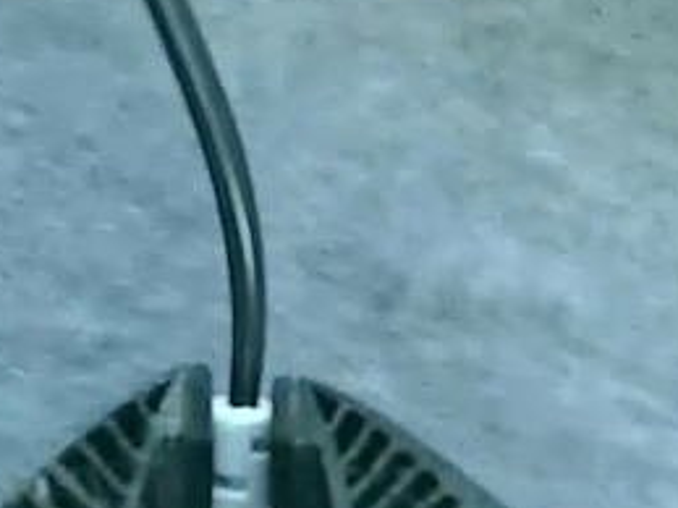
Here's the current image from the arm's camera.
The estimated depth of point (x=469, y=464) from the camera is 0.243 meters.
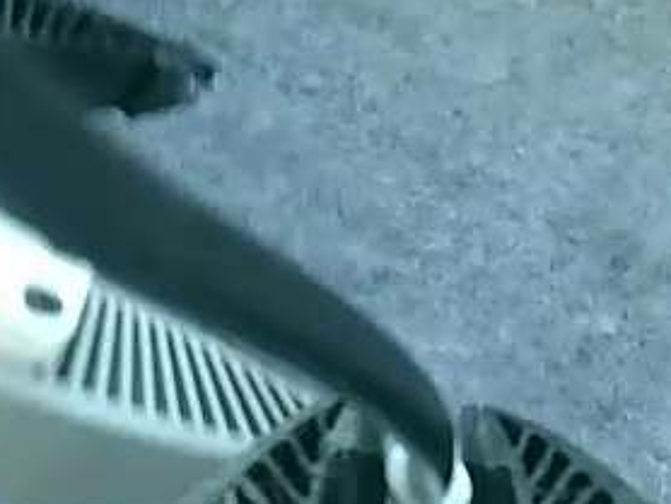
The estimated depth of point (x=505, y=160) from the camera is 0.287 meters.
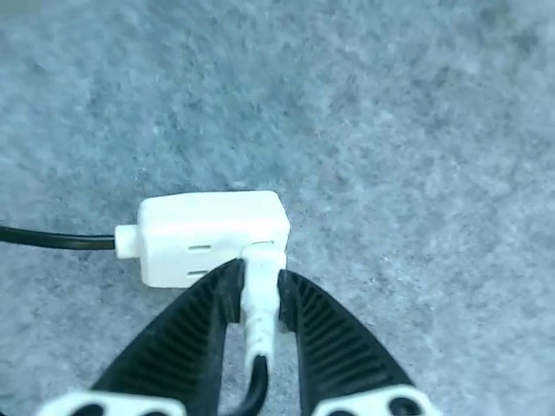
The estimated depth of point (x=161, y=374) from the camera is 0.082 meters.
